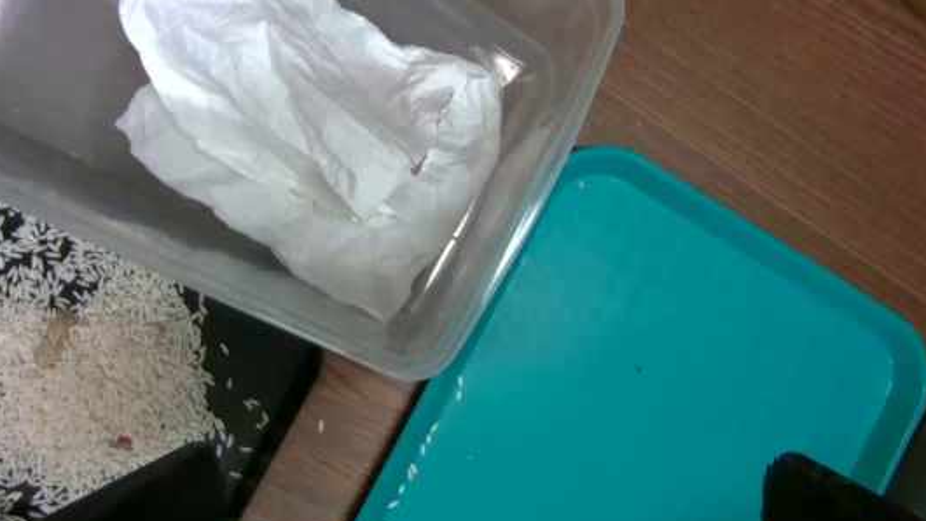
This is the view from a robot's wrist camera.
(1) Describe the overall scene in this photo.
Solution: A clear plastic container holding a crumpled white tissue or napkin sits above a wooden surface, beside a teal tray. At the lower left, a heap of white rice grains lies on a black surface, with some stray grains scattered nearby. Dark gripper tips show at the bottom edge.
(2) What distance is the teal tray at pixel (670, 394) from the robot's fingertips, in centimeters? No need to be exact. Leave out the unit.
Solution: 28
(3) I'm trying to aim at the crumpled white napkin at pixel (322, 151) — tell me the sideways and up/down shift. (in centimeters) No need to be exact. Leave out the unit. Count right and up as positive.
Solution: (-8, 1)
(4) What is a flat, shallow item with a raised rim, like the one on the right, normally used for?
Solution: It is normally used for carrying or holding food and other items.
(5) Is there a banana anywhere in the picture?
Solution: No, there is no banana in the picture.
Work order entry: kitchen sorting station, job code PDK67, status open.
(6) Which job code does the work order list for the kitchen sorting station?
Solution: The job code listed is PDK67.
